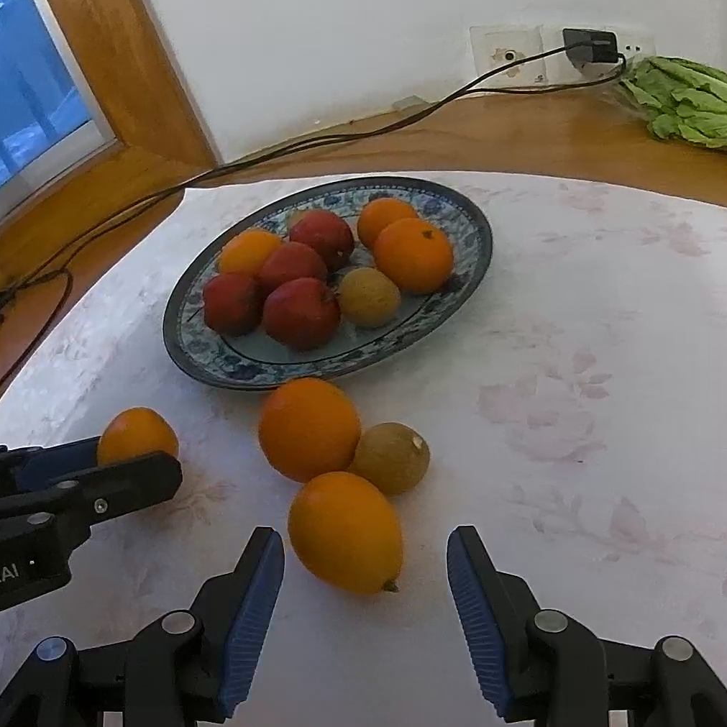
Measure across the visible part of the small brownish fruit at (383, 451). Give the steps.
Real size ≈ 2.4 cm
Opposite edges: (360, 436), (423, 478)
Apparent size = √((423 - 360)² + (478 - 436)²) = 76 px
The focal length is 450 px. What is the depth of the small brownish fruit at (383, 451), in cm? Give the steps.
Distance = focal length × real size / apparent size = 450 × 2.4 / 76 = 14.2 cm
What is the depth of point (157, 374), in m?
0.22
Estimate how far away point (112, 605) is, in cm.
15.1
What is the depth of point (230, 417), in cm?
19.0
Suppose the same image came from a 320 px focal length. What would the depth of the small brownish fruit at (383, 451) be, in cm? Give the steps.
Distance = focal length × real size / apparent size = 320 × 2.4 / 76 = 10.1 cm
